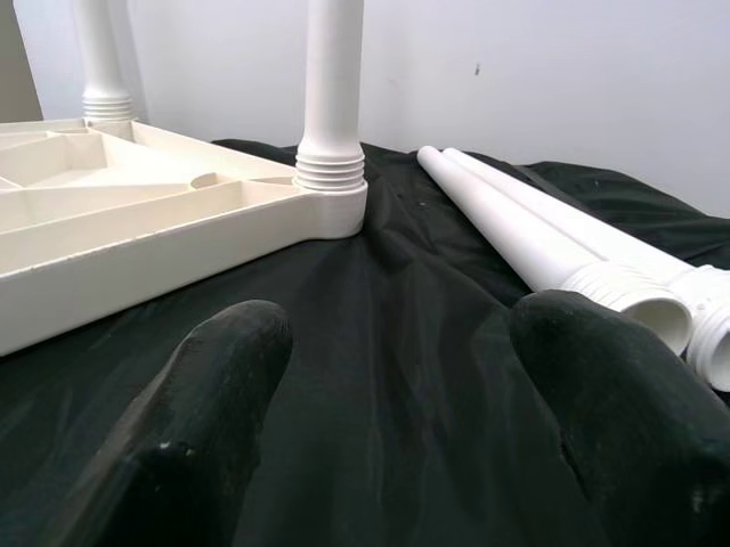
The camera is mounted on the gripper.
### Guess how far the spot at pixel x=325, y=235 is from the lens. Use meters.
It's about 0.332 m away.

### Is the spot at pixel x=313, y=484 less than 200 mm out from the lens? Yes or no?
yes

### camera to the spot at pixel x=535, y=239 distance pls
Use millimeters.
I'd say 241 mm.

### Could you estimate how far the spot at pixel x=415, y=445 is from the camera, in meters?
I'd estimate 0.164 m.

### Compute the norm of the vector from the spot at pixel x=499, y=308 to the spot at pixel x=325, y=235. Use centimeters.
Around 14.6 cm, point to point.

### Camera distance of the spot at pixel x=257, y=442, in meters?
Its depth is about 0.079 m.

